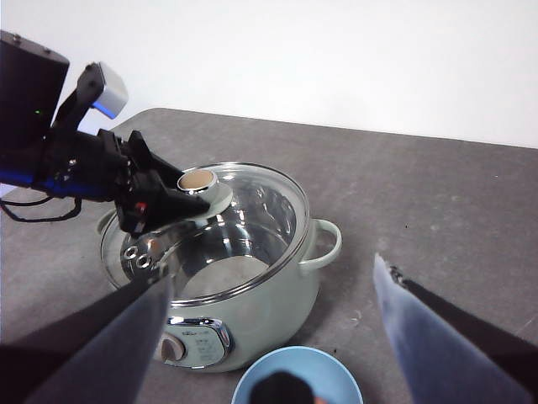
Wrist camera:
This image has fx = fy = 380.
<question>How far across, left or right, is the lid from the jaws (centimetres)? Return JSON. Positive means right.</question>
<answer>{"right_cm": -8.1}</answer>
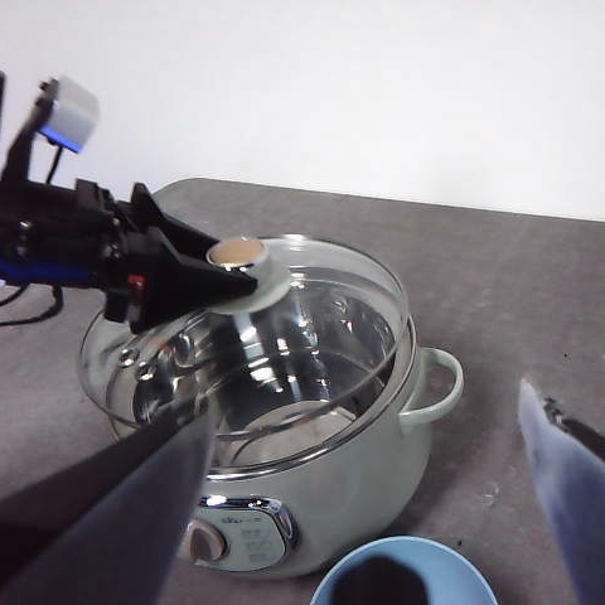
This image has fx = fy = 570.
<question>How far across, left or right, is the lid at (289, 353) from the jaws (centimetres)? Return JSON. Positive means right.</question>
<answer>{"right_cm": -7.3}</answer>
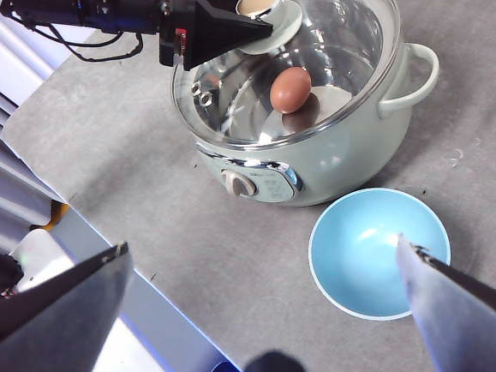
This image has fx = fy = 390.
<question>How far across, left or right, is the brown egg at (290, 89) from the jaws (centimetres)? Return JSON. Use signs: + is right.</question>
<answer>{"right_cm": 2.6}</answer>
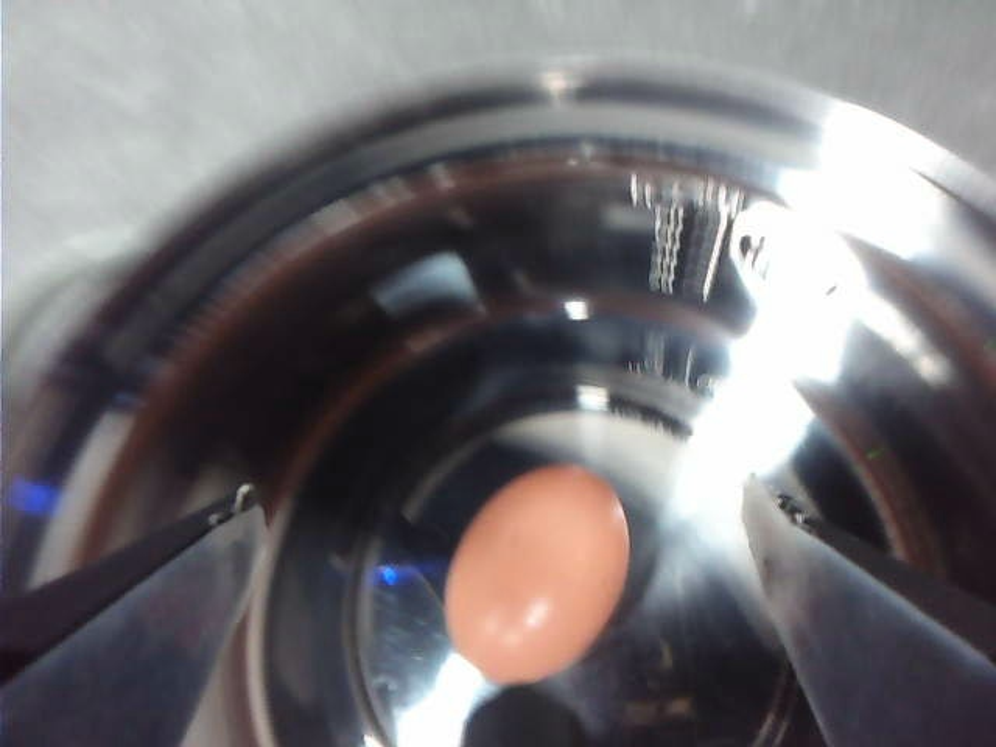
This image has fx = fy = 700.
<question>How far across, left or right, is the brown egg from the jaws (centimetres)? Return JSON. Use signs: + is right.</question>
<answer>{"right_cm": 0.7}</answer>
